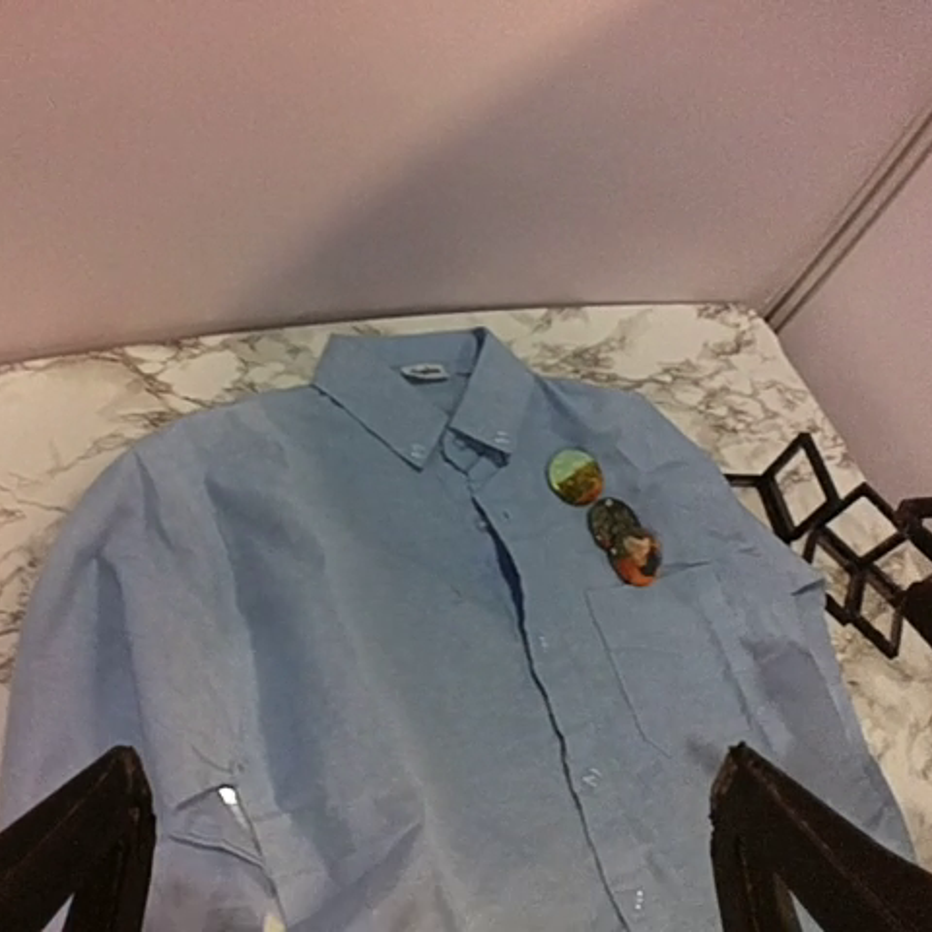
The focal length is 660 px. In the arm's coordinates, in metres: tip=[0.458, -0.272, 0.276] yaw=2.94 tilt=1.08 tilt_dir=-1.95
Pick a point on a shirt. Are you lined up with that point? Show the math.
Shirt: pixel (399, 699)
Spot straight below the gripper: (274, 836)
Gap right in the picture ~ 0.060 m
Gap up in the picture ~ 0.078 m
Picture right, in the arm's axes = (cos(yaw), sin(yaw)) = (cos(2.94), sin(2.94)) = (-0.980, 0.200)
Picture up, in the arm's axes = (-sin(yaw), cos(yaw)) = (-0.200, -0.980)
Move = gap right * picture right + gap up * picture up = 0.060 * (-0.980, 0.200) + 0.078 * (-0.200, -0.980) = (-0.074, -0.064) m
Goal = tip + move = (0.458, -0.272) + (-0.074, -0.064) = (0.384, -0.336) m
Distance to move = sqrt((-0.074)**2 + (-0.064)**2) = 0.098 m
Lined up (within 0.02 m)? 0.098 >= 0.02, so no
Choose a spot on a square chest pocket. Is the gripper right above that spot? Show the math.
Square chest pocket: pixel (670, 635)
Spot straight below the gripper: (274, 836)
Gap right in the picture ~ 0.260 m
Gap up in the picture ~ 0.138 m
Picture right, in the arm's axes = (cos(yaw), sin(yaw)) = (cos(2.94), sin(2.94)) = (-0.980, 0.200)
Picture up, in the arm's axes = (-sin(yaw), cos(yaw)) = (-0.200, -0.980)
Move = gap right * picture right + gap up * picture up = 0.260 * (-0.980, 0.200) + 0.138 * (-0.200, -0.980) = (-0.282, -0.083) m
Goal = tip + move = (0.458, -0.272) + (-0.282, -0.083) = (0.176, -0.355) m
Distance to move = sqrt((-0.282)**2 + (-0.083)**2) = 0.294 m
Lined up (within 0.02 m)? 0.294 >= 0.02, so no
